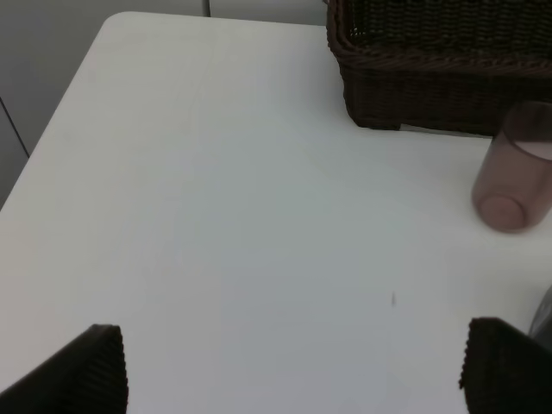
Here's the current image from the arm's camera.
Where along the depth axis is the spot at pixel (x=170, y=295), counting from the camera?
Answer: 41.3 centimetres
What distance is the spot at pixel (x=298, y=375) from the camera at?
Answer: 37.6 centimetres
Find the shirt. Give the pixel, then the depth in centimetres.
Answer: The camera can't see the shirt from here.
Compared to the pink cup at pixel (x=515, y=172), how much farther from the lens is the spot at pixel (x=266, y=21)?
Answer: 28.0 centimetres
